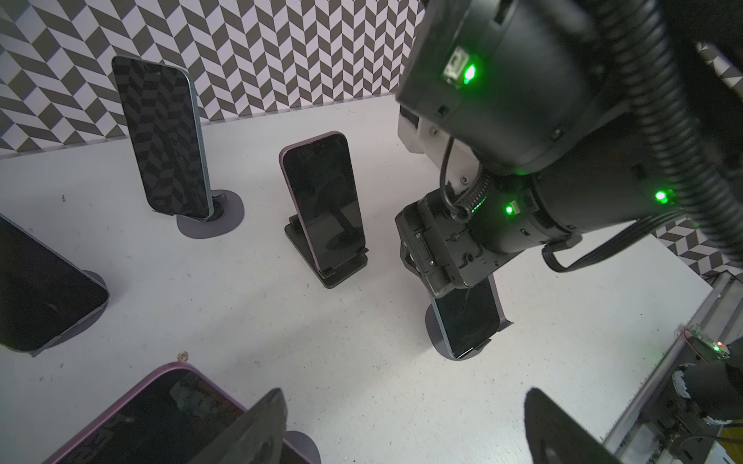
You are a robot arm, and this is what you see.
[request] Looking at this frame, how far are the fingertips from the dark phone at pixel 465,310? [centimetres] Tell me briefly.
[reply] Around 19.4 centimeters, I'd say.
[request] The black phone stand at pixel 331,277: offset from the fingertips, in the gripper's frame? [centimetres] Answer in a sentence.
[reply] The gripper should go 8.7 centimeters to the left, 9.8 centimeters down and 23.8 centimeters forward.
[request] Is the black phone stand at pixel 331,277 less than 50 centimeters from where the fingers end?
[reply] Yes
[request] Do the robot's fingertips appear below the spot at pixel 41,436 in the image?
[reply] No.
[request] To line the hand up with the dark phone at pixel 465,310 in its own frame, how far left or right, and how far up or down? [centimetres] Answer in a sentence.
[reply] Aligning the claw with the dark phone at pixel 465,310 in the gripper frame takes 7.2 centimeters to the right and 8.6 centimeters down.
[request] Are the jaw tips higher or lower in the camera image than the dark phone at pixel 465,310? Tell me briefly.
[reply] In the camera image, the jaw tips appear lower than the dark phone at pixel 465,310.
